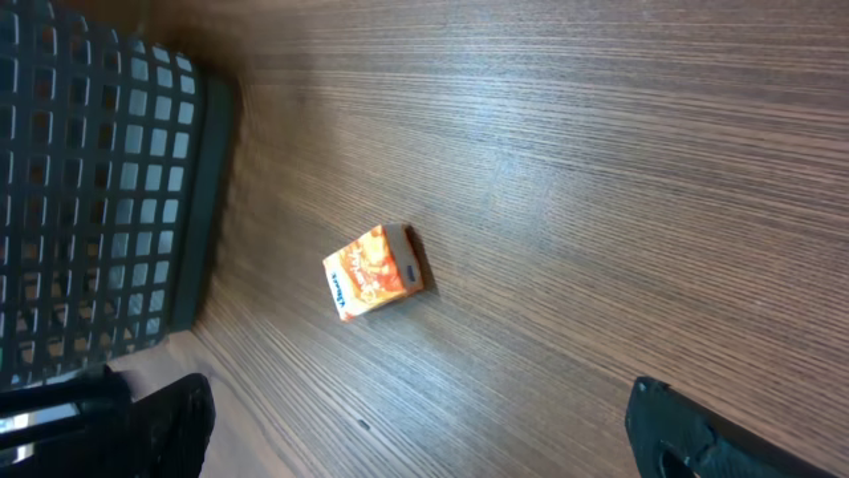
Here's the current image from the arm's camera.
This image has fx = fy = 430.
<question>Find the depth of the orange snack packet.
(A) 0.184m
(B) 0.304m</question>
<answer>(B)</answer>
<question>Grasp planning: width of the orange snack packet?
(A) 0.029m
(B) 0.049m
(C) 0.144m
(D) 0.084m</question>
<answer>(B)</answer>
